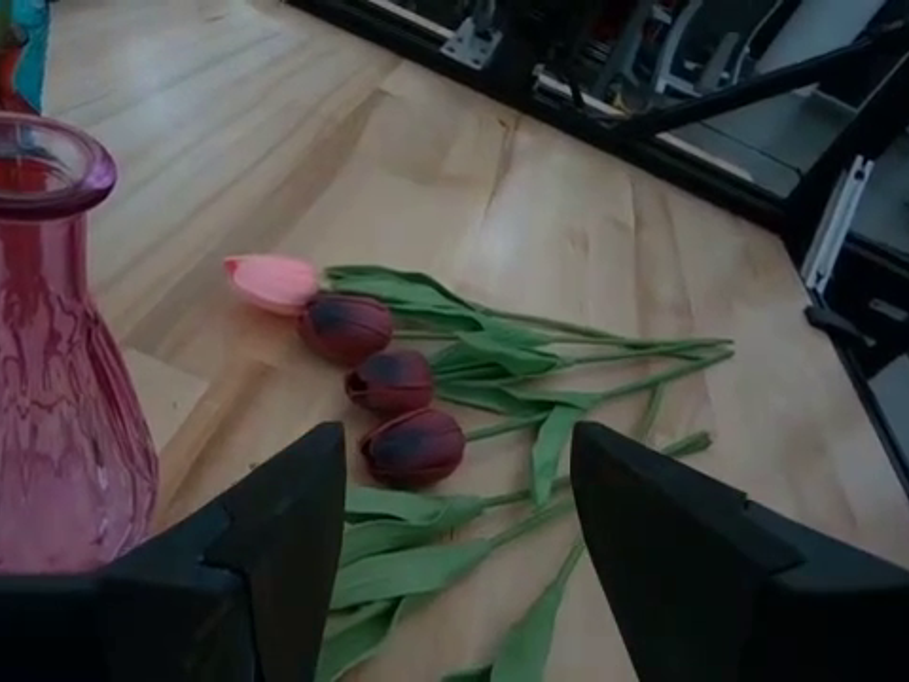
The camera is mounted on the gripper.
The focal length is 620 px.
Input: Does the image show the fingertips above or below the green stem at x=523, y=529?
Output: above
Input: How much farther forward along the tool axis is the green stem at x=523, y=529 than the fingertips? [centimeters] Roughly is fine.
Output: about 14 centimeters
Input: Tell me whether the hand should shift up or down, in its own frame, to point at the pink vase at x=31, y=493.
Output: down
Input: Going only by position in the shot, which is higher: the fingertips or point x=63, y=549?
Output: the fingertips
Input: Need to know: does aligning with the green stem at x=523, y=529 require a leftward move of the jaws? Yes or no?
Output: no
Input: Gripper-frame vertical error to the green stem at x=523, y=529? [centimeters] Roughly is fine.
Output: 12 centimeters down
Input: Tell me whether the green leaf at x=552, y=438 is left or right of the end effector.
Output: right
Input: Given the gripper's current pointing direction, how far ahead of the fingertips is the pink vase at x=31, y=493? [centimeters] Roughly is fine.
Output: about 4 centimeters
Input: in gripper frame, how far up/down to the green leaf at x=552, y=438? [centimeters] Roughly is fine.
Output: 10 centimeters down
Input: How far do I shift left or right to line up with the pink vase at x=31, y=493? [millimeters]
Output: 109 millimeters left
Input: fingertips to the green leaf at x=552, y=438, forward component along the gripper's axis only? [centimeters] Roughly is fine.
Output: about 20 centimeters
